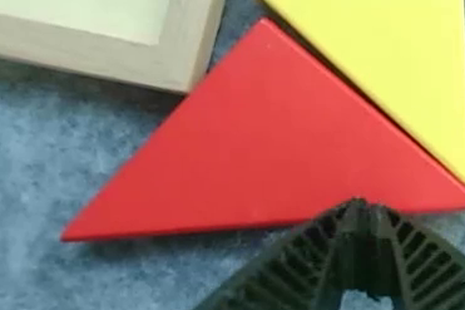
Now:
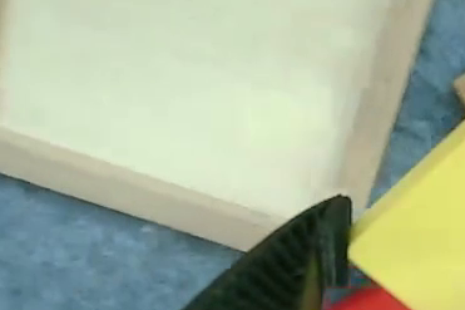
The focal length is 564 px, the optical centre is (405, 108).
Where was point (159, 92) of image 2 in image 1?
out of view
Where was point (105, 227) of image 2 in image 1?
out of view
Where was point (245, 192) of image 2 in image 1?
[72, 13]
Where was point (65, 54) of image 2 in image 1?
out of view
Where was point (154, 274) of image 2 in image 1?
out of view
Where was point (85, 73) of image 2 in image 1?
out of view
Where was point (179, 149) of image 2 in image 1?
out of view
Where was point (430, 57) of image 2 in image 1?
out of view
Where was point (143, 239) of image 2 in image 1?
out of view
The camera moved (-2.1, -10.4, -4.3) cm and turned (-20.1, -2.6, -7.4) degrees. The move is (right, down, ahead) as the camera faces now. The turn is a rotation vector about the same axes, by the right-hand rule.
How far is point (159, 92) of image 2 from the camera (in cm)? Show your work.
Match in image 1: out of view, so can't triangulate
Depth by eye ≈ 16.1 cm
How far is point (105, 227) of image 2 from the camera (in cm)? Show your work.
Match in image 1: out of view, so can't triangulate
Depth by eye ≈ 17.3 cm
